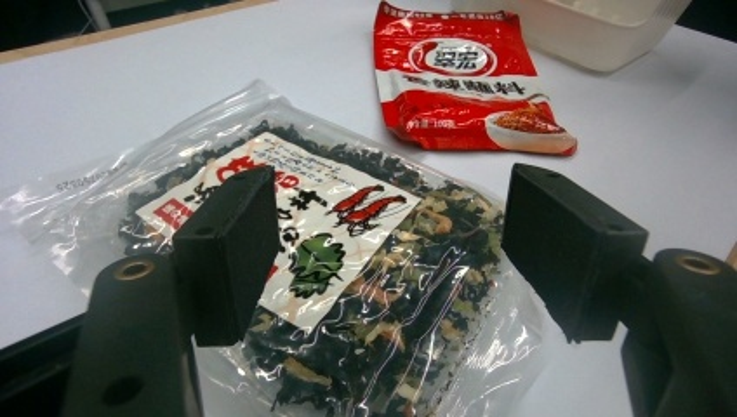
distance from the surface at (325, 294) to the bag at pixel (348, 287) (inches) = 0.4
direct distance the surface at (459, 261)–the surface at (242, 315) (inches) = 5.1
the bag at pixel (348, 287) depth (inches) = 6.8
the surface at (185, 202) camera depth (inches) = 8.1
dist the surface at (117, 174) to the surface at (327, 324) (inches) = 6.9
the surface at (459, 261) distance to camera (inches) = 7.5
